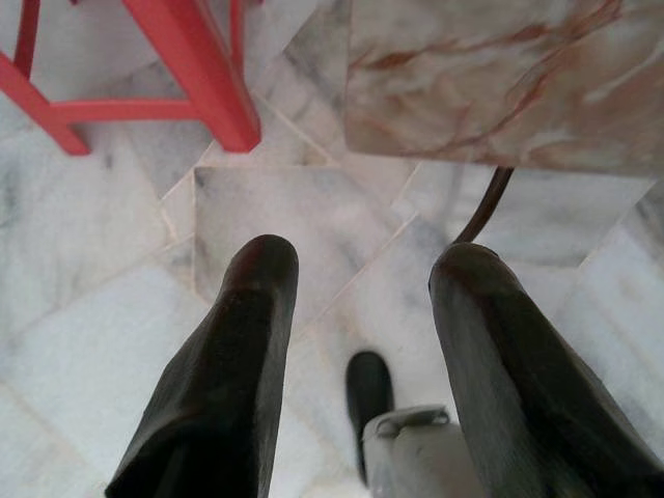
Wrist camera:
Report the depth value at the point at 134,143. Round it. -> 0.72 m.
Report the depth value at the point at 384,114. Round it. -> 0.38 m.
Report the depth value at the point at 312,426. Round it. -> 0.63 m.
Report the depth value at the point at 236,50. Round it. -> 0.63 m.
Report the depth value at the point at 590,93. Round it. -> 0.32 m.
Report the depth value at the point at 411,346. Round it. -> 0.66 m.
